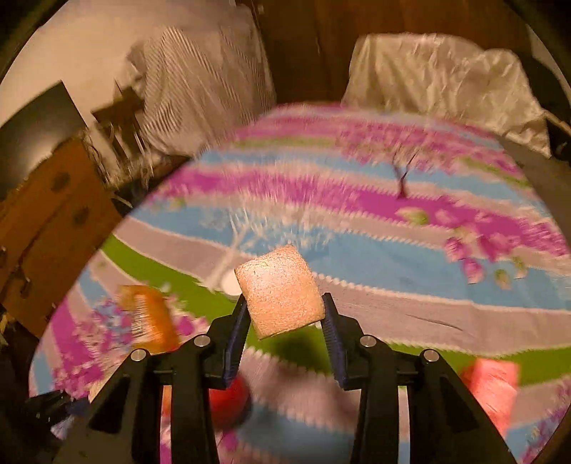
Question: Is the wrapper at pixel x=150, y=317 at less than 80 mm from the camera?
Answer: No.

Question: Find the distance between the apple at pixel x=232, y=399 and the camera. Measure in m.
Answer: I'd say 0.130 m.

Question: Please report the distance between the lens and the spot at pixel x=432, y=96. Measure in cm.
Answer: The depth is 73.9 cm.

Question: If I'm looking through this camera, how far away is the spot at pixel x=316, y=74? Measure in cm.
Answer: It's about 159.1 cm away.

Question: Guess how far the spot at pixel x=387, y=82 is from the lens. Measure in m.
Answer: Depth: 0.813 m.

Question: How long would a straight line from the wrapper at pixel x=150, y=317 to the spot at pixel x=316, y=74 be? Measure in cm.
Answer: I get 222.1 cm.

